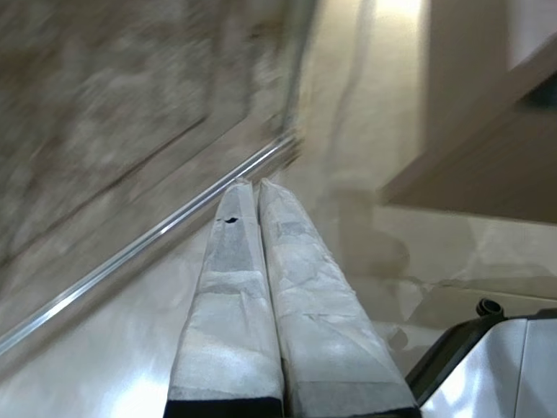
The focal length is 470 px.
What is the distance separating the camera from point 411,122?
2.296ft

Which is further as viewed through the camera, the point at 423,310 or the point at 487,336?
the point at 423,310

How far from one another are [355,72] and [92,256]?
1.505 feet

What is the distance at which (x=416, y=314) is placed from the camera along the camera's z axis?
63.3cm

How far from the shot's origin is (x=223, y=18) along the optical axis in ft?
2.317

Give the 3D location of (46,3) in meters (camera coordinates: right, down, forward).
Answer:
(-0.356, -0.317, 0.685)

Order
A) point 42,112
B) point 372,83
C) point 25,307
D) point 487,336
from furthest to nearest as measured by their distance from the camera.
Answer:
point 372,83
point 42,112
point 25,307
point 487,336

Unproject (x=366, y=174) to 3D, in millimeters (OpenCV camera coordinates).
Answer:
(118, -48, 678)

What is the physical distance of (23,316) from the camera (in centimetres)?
54.2

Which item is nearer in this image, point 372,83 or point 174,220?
point 174,220

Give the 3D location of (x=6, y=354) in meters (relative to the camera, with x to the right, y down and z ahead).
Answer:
(-0.332, 0.178, 0.530)

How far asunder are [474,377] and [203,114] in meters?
0.461

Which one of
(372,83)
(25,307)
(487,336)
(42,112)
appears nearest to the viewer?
(487,336)

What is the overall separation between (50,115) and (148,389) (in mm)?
399

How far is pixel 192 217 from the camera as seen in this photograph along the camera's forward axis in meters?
0.605

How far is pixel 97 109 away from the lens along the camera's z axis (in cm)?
64.2

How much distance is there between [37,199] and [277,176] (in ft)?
1.081

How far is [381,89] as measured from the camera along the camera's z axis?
2.346ft

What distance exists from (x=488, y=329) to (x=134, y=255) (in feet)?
1.286

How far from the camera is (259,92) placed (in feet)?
2.173

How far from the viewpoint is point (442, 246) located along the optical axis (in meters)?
0.661

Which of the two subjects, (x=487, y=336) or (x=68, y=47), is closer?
(x=487, y=336)

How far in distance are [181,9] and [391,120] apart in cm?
35.3
